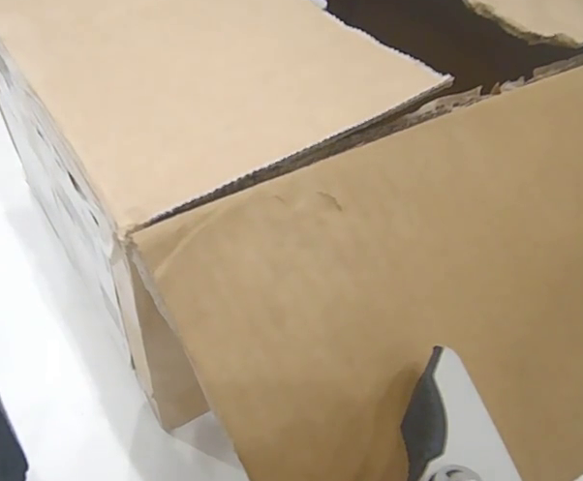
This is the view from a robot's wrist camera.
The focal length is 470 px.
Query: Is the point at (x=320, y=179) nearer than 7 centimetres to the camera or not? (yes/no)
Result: no
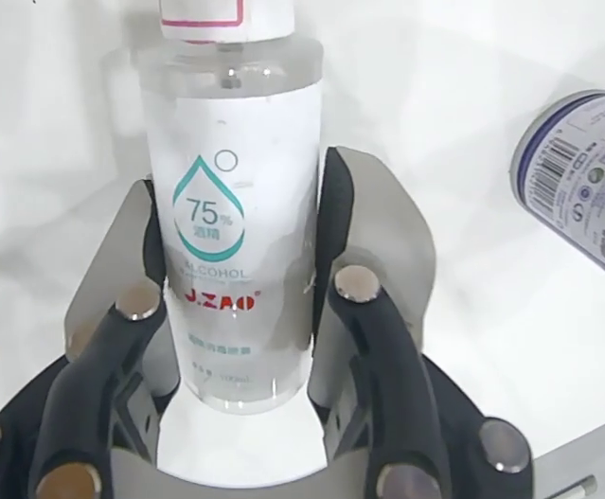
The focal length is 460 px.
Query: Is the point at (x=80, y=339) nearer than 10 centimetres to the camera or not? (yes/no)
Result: yes
